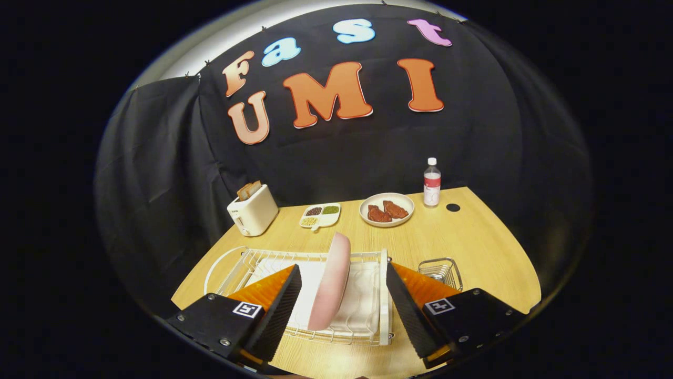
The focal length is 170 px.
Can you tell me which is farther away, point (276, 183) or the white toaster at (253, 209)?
point (276, 183)
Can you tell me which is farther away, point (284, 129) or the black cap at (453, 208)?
point (284, 129)
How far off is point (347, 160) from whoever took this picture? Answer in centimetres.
73.1 centimetres
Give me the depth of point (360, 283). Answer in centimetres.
33.4 centimetres
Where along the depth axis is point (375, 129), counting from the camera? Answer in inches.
25.1 inches
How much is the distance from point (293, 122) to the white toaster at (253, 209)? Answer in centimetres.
46.3 centimetres
